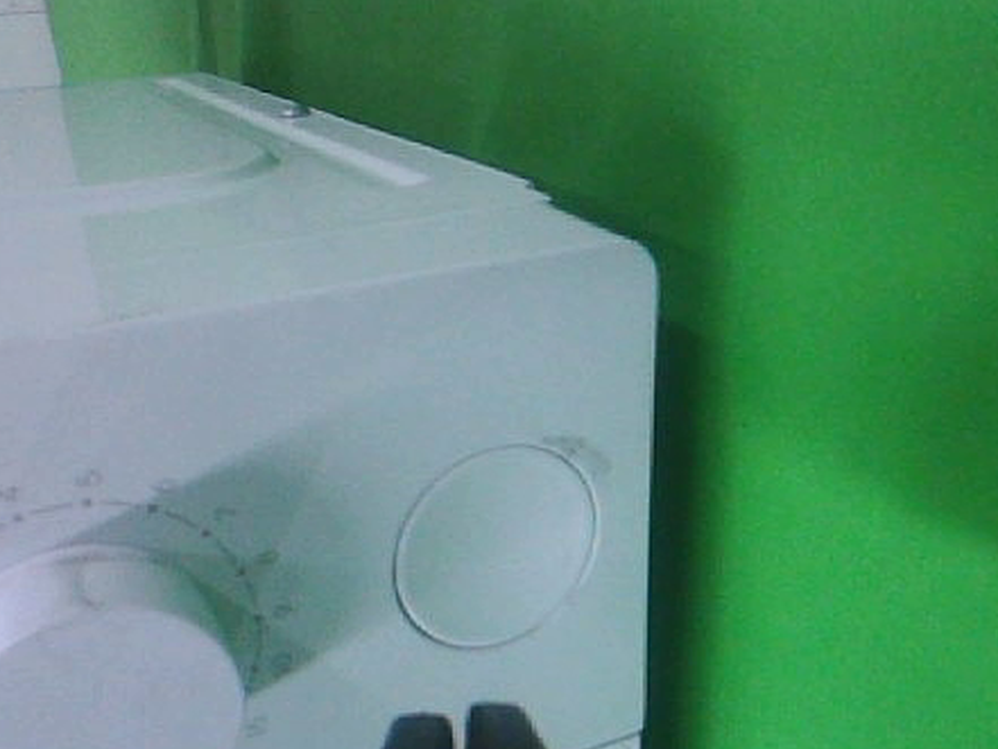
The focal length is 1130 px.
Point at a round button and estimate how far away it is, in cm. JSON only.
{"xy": [496, 539], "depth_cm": 17.0}
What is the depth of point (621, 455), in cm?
17.3
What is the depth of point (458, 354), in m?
0.156
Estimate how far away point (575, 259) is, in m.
0.161
